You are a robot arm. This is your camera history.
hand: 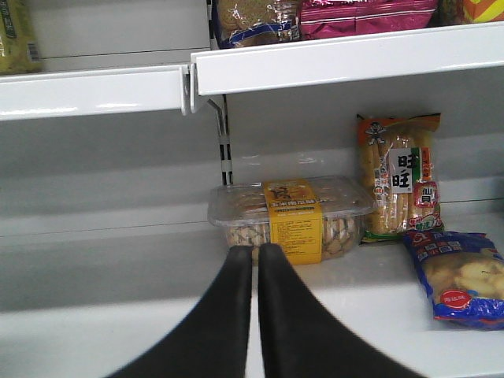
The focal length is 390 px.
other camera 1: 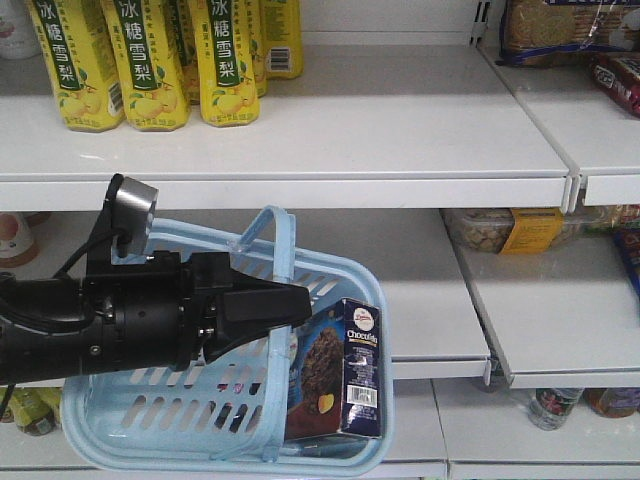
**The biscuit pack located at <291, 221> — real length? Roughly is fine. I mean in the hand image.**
approx. 0.21 m

